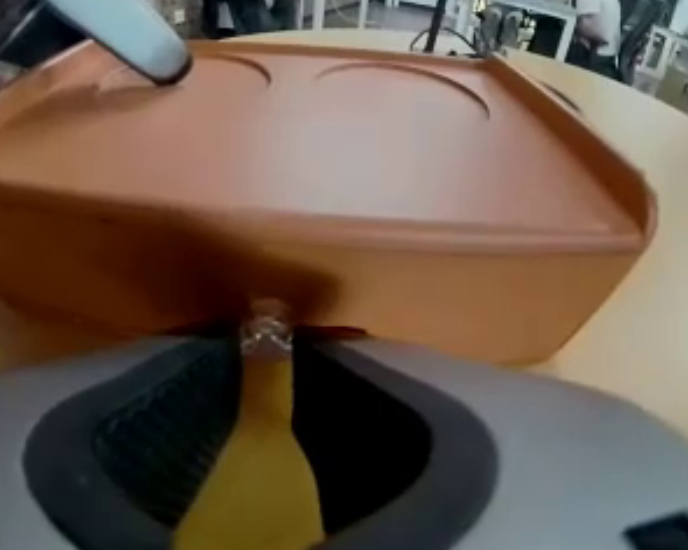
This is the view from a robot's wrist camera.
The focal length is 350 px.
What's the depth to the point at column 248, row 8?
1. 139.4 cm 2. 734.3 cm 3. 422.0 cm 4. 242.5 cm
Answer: 1
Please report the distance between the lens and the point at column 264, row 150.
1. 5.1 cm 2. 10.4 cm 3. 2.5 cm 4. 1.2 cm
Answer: 2
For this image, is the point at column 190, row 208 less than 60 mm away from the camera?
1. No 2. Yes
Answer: 1
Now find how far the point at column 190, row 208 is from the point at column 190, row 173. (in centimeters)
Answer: 1.6 cm.
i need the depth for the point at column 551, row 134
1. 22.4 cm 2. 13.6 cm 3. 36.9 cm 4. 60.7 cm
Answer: 2
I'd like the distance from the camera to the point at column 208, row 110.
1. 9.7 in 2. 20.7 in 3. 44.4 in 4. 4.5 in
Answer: 4
